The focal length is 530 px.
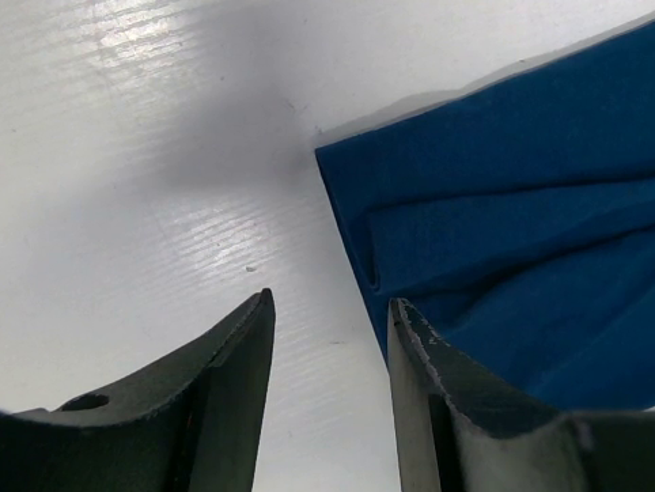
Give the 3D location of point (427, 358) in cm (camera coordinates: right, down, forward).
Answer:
(1.9, 2.1, 9.8)

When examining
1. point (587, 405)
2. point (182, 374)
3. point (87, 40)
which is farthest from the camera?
point (587, 405)

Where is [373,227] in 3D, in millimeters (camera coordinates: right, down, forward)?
(20, -8, 227)

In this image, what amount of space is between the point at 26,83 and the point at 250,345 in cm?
14.1

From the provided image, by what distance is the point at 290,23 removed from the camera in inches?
7.86

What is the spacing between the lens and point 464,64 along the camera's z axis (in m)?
0.22

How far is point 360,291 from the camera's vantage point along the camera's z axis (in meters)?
0.25

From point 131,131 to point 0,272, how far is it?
0.08 meters

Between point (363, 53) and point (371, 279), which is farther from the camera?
point (371, 279)

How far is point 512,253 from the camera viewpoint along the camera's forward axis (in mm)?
245

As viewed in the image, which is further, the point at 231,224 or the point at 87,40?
the point at 231,224

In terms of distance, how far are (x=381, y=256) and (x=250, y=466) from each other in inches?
4.96

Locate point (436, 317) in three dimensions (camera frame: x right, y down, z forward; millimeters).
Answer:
(52, 34, 249)

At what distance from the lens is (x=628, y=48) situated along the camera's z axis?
0.739 ft

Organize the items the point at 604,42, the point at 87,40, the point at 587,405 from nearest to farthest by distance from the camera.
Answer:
1. the point at 87,40
2. the point at 604,42
3. the point at 587,405

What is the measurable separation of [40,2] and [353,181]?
0.13 metres

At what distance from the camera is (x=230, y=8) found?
0.19 m

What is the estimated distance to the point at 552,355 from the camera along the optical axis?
27.1 cm

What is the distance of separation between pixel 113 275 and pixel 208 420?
0.504 ft

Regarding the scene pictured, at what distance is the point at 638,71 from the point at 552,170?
2.25 inches

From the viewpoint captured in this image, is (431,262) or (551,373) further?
(551,373)

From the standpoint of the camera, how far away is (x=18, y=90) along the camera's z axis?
0.19m

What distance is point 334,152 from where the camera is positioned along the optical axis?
21.8 centimetres
